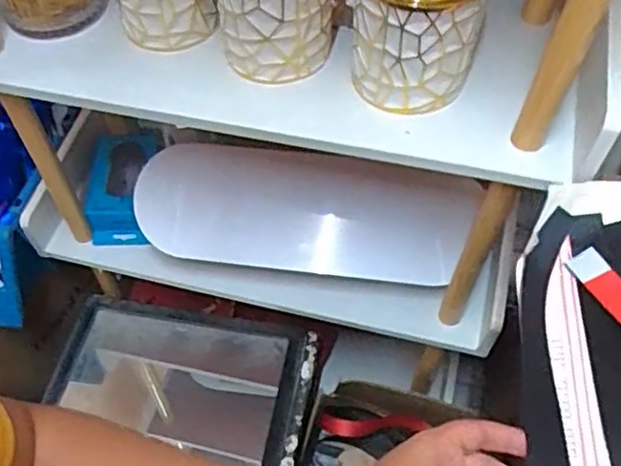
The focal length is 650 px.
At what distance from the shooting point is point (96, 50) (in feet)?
2.128

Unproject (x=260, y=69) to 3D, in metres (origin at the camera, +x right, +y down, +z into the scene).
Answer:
(-0.046, -0.143, 0.594)

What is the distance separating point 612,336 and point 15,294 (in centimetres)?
75.3

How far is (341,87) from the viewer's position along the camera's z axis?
598 millimetres

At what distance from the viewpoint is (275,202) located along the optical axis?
0.833 meters

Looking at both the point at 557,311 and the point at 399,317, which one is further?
the point at 399,317

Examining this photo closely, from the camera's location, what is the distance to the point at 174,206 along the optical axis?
2.674 ft

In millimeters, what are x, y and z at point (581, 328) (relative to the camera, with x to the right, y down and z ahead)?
(195, 70, 476)

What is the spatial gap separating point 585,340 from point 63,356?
0.763 metres

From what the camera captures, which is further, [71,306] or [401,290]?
[71,306]

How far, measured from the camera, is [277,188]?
2.760 feet

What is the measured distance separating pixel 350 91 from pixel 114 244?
447 mm

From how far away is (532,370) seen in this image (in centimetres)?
46.0

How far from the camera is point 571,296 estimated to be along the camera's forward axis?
49.2 centimetres

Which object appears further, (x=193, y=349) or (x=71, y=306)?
(x=71, y=306)

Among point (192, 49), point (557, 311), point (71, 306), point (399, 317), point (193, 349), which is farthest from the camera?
point (71, 306)

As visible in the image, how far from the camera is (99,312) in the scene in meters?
0.972

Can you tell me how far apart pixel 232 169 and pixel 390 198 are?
20.2 centimetres

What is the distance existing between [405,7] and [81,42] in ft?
1.087

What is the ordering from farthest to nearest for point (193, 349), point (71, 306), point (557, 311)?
point (71, 306), point (193, 349), point (557, 311)

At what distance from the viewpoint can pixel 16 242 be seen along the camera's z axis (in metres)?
0.867

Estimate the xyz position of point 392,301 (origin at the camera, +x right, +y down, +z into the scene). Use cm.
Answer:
(10.0, 8.6, 81.0)

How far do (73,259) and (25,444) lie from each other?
1.758 ft
